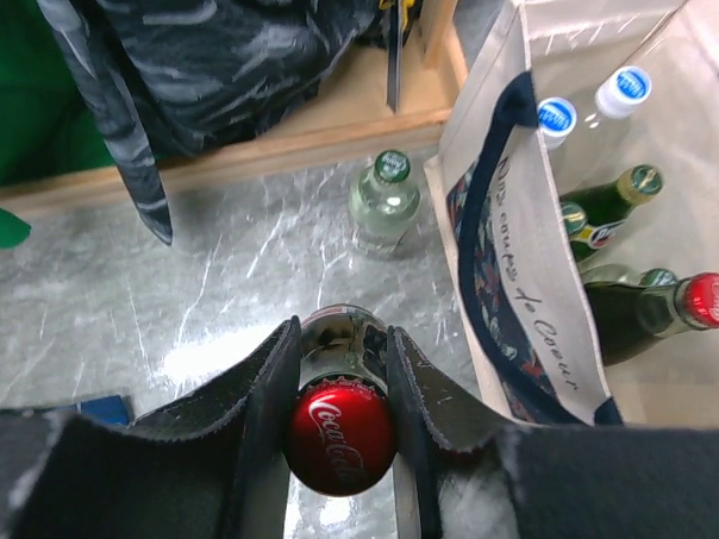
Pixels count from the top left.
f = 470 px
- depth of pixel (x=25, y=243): 50 cm.
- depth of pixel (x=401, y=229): 42 cm.
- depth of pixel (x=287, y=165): 52 cm.
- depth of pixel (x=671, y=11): 32 cm.
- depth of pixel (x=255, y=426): 7 cm.
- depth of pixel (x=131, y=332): 48 cm.
